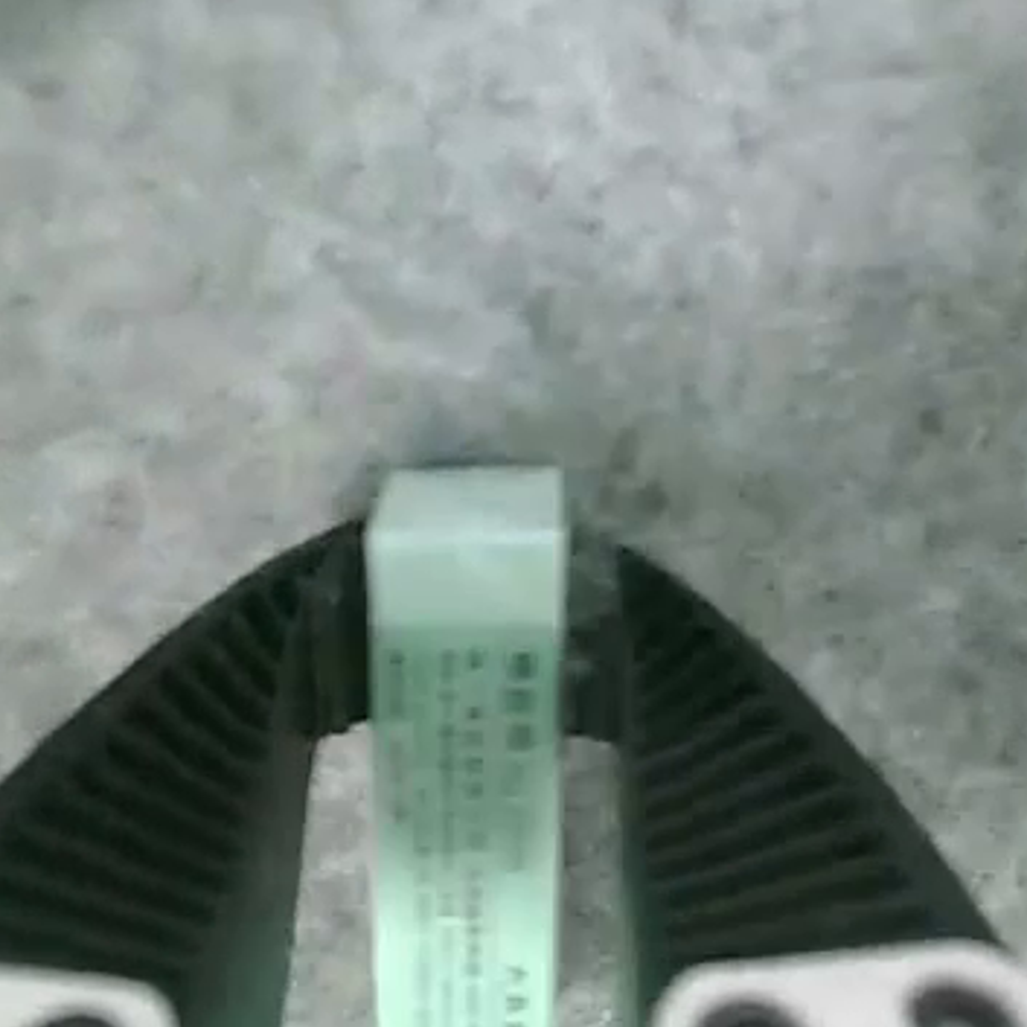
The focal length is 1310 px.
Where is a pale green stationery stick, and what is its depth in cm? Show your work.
Location: (464, 766)
Opposite edges: (373, 762), (560, 762)
Span in the image = 560 - 373 = 187 px
Actual span ≈ 1.6 cm
Depth = focal length * actual span / span in the image = 1310 * 1.6 / 187 = 11.2 cm
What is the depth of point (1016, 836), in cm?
13.2
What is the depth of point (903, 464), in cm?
12.2
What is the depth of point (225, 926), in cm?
8.3
